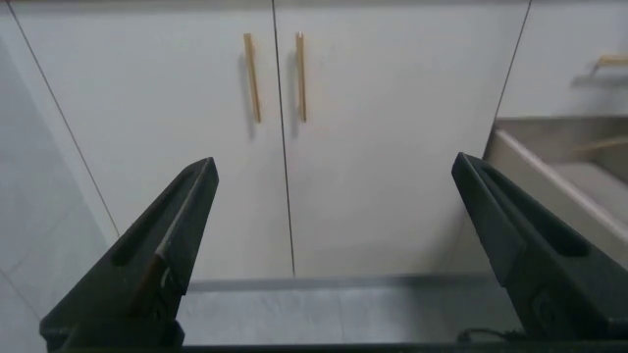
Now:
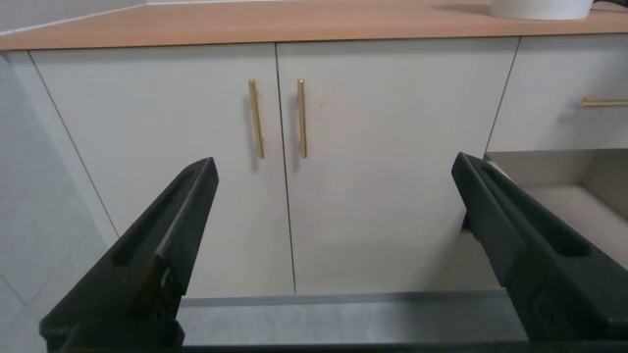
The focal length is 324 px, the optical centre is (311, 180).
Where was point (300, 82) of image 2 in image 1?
[299, 37]
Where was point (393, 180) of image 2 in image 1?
[398, 150]
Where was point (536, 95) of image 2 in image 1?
[550, 53]
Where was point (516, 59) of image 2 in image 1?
[530, 12]
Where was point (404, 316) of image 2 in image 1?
[408, 301]
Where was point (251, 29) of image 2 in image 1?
out of view
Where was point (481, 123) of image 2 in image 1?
[491, 85]
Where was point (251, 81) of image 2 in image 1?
[247, 36]
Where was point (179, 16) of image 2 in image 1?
out of view
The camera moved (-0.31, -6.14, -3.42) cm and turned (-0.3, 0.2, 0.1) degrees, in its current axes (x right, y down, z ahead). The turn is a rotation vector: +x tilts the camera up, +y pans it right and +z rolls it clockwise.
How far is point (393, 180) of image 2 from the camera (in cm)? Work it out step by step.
Match in image 1: (398, 150)
Lens distortion: small
Corrected for the turn = (398, 150) rotated by (0.3, -0.2, -0.1) degrees = (397, 148)
Disparity in y = 148 - 180 = -32 px
Pixels from centre = 148 - 180 = -32 px
Depth = (focal length * move down - pixels from centre * move ahead) / disparity = (324 * (-6.14) - (-32) * (-3.42)) / (-32) = (-1989.36 - 109.44) / (-32) = -2098.8 / (-32) = 65.6 cm
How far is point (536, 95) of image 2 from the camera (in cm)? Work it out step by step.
Match in image 1: (550, 53)
Lens distortion: small
Corrected for the turn = (550, 53) rotated by (0.3, -0.2, -0.1) degrees = (549, 51)
Disparity in y = 51 - 95 = -44 px
Pixels from centre = 51 - 180 = -129 px
Depth = (focal length * move down - pixels from centre * move ahead) / disparity = (324 * (-6.14) - (-129) * (-3.42)) / (-44) = (-1989.36 - 441.18) / (-44) = -2430.54 / (-44) = 55.2 cm
